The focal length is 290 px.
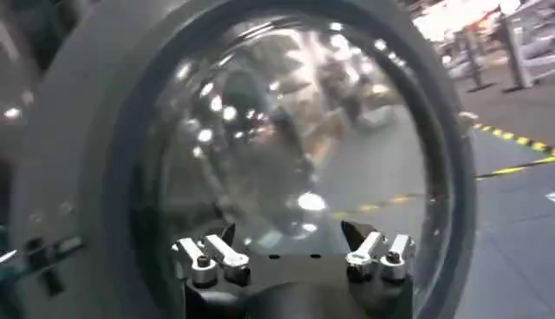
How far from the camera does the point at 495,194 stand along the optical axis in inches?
50.29

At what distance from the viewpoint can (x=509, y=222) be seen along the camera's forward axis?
40.92 inches

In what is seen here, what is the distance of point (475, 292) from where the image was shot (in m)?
0.795

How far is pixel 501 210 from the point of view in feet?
3.725

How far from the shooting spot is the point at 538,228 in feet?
3.096

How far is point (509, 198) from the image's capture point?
119.6 centimetres

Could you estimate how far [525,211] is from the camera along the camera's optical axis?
1.061 metres

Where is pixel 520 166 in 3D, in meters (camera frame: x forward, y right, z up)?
(1.437, 1.227, -0.019)

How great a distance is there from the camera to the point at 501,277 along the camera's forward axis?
31.85 inches

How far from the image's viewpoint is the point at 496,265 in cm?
86.1
